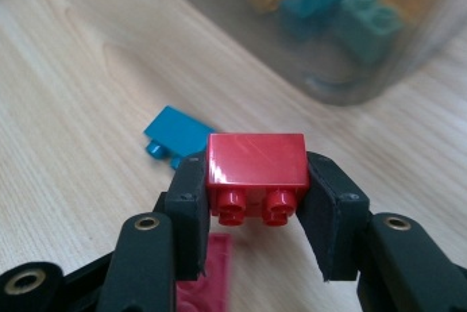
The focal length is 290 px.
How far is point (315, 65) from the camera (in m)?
0.17
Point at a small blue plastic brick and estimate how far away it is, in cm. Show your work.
Location: (178, 133)
Edges: (164, 158), (188, 114)
Size in pixels = √((188 - 164)² + (158 - 114)²) = 50 px
True size ≈ 2.5 cm
Depth = focal length × true size / size in pixels = 290 × 2.5 / 50 = 14.5 cm
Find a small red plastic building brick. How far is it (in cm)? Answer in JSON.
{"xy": [257, 170], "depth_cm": 8.4}
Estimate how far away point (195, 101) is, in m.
0.17
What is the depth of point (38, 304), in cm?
4.9
